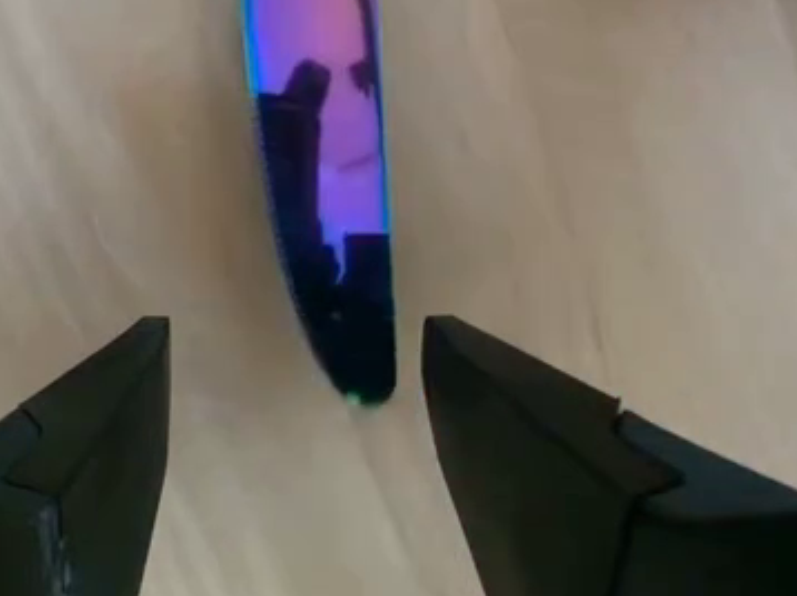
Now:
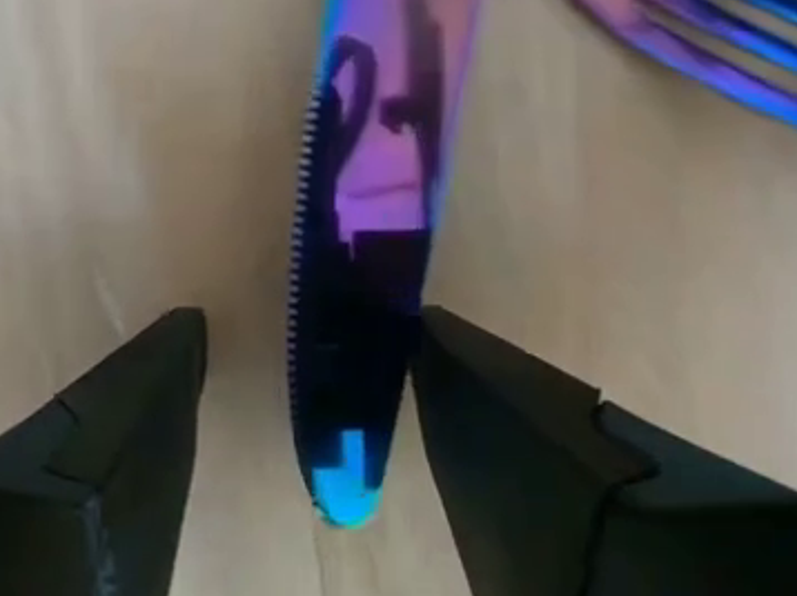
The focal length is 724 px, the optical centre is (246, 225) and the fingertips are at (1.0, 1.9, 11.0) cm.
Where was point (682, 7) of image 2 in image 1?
out of view
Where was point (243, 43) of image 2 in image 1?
[185, 15]
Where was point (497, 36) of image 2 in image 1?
out of view
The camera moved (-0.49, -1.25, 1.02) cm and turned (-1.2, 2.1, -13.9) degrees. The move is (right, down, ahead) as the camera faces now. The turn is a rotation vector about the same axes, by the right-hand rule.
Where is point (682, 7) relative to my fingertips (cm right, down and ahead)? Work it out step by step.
Match in image 1: out of view, so can't triangulate
Depth ≈ 9.6 cm
Right of the camera = (x − centre x) × depth / focal length = (682 − 246) × 9.6 / 724 = 5.8 cm
Down from the camera = (y − centre y) × depth / focal length = (7 − 225) × 9.6 / 724 = -2.9 cm
From the fingertips = (right, down, depth) − fingertips = (5.8, -2.9, 9.6) − (1.0, 1.9, 11.0) = (4.8, -4.8, -1.4) cm
Is that point where the fingertips would close? no
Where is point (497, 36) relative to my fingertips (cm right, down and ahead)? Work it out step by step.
Match in image 1: out of view, so can't triangulate
Depth ≈ 9.3 cm
Right of the camera = (x − centre x) × depth / focal length = (497 − 246) × 9.3 / 724 = 3.2 cm
Down from the camera = (y − centre y) × depth / focal length = (36 − 225) × 9.3 / 724 = -2.4 cm
From the fingertips = (right, down, depth) − fingertips = (3.2, -2.4, 9.3) − (1.0, 1.9, 11.0) = (2.2, -4.3, -1.7) cm
Is that point where the fingertips would close? no
